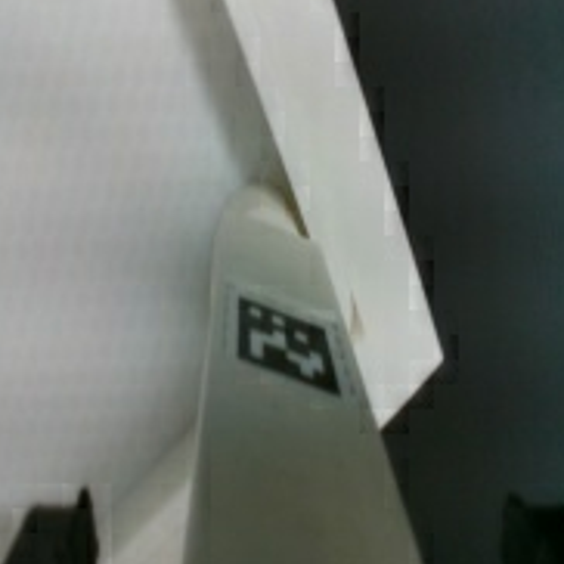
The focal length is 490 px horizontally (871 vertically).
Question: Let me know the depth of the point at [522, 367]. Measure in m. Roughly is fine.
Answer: About 0.21 meters

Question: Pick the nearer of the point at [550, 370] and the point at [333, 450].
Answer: The point at [333, 450]

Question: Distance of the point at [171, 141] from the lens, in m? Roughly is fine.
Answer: About 0.18 meters

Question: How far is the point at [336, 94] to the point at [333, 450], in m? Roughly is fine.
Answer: About 0.09 meters

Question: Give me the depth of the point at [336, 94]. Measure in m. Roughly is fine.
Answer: About 0.15 meters

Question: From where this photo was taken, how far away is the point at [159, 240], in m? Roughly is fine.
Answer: About 0.18 meters

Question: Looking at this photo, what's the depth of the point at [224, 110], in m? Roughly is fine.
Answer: About 0.18 meters

